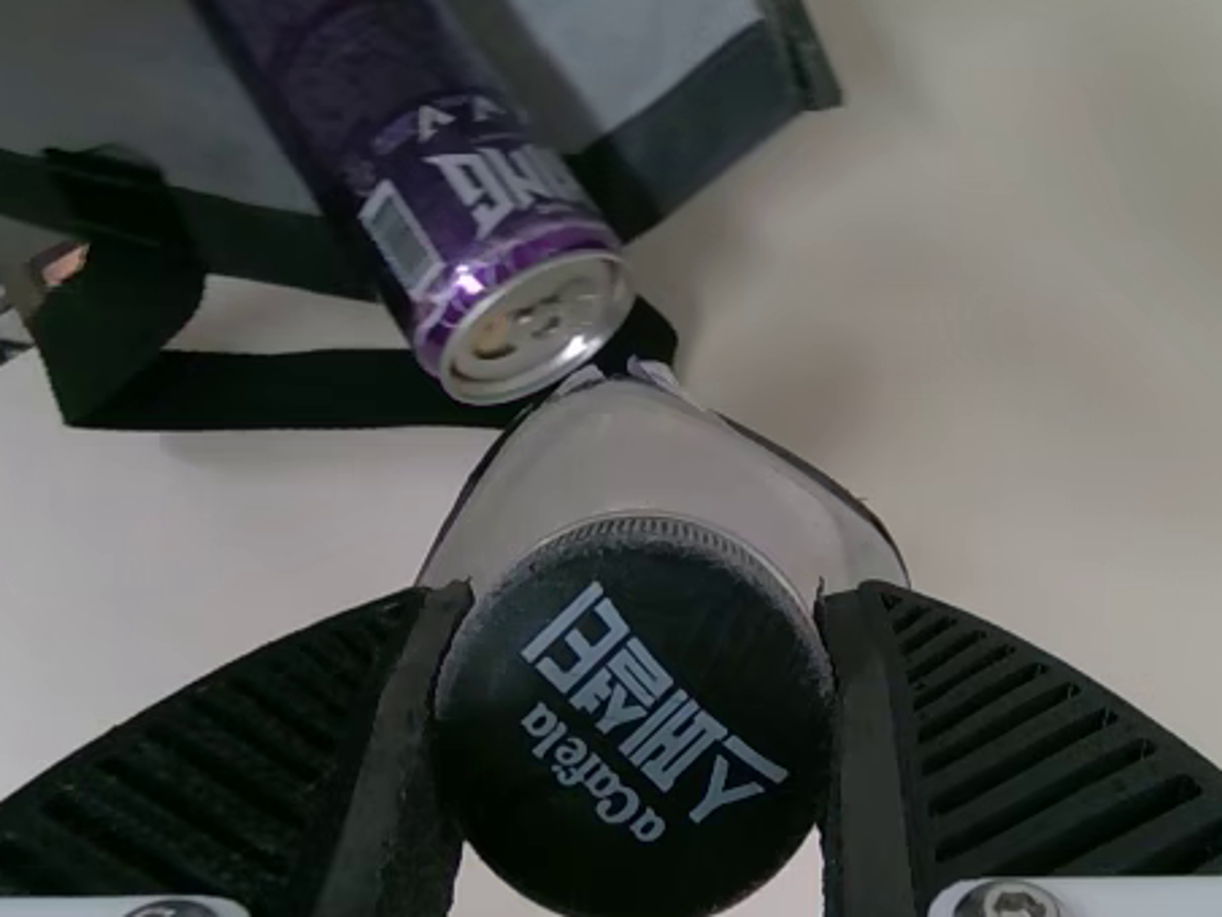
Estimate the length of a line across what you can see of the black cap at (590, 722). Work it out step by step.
Real span: about 3.6 cm
Opposite edges: (439, 722), (828, 722)
Apparent span = 828 - 439 = 389 px
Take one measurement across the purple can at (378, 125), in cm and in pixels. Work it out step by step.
Real span: about 5.4 cm
Opposite edges: (304, 173), (481, 59)
Apparent span = sqrt((481 - 304)^2 + (173 - 59)^2) = 211 px
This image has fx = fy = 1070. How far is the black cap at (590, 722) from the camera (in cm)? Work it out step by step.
Depth = focal length * real span / apparent span = 1070 * 3.6 / 389 = 9.9 cm
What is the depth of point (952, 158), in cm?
34.1
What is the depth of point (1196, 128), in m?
0.35
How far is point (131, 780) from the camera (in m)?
0.08
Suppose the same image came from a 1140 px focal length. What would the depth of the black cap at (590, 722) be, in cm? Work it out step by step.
Depth = focal length * real span / apparent span = 1140 * 3.6 / 389 = 10.6 cm
